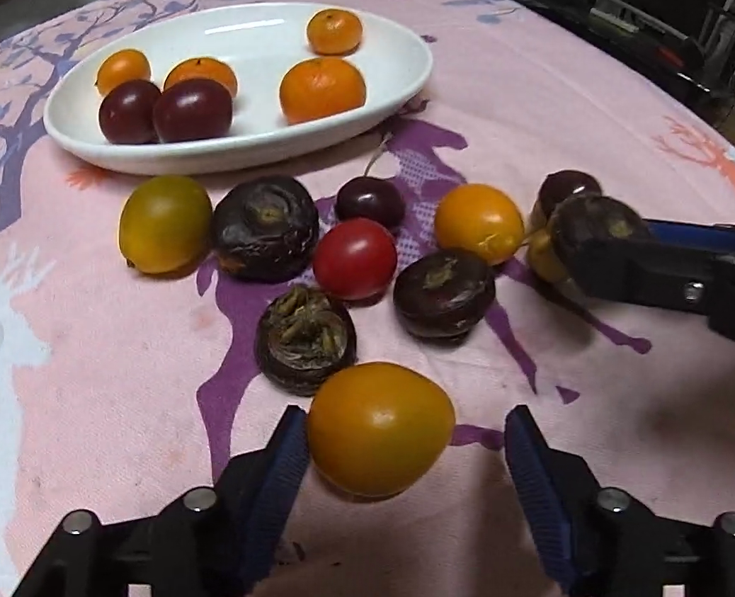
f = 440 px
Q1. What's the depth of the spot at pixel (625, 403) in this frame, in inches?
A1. Roughly 5.6 inches.

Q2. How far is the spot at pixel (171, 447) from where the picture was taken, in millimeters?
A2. Roughly 127 millimeters.

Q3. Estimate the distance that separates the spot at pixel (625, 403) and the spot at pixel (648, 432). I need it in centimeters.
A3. Roughly 1.5 centimeters.

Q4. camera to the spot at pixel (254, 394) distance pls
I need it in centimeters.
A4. Roughly 14.2 centimeters.

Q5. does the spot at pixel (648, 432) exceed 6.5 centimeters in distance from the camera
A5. Yes.

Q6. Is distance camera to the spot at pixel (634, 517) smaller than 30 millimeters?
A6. No.

